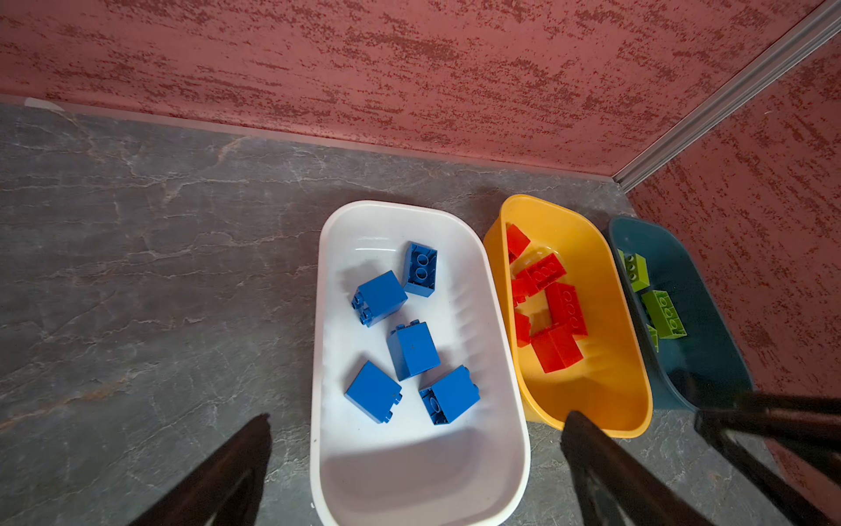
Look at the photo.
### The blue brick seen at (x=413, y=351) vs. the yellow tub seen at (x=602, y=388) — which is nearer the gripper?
blue brick

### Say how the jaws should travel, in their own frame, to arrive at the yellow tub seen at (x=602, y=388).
right by 21.4 cm / down by 18.3 cm / forward by 17.6 cm

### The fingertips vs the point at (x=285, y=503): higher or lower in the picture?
higher

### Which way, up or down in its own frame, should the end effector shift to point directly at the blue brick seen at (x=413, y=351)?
down

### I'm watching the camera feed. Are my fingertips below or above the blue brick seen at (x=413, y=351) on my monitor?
below

